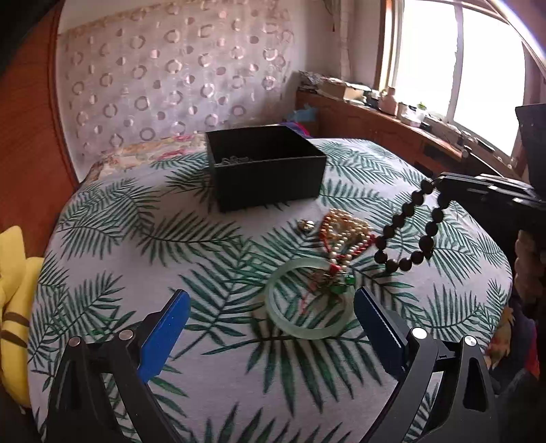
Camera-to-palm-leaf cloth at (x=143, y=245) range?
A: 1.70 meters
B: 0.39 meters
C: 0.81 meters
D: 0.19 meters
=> D
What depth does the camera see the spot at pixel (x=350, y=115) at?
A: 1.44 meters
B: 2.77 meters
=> A
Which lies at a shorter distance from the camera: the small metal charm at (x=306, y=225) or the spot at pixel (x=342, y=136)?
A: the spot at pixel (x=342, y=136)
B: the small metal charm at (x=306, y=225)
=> B
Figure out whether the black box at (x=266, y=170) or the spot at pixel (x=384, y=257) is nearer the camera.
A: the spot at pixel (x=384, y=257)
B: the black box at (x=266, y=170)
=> A
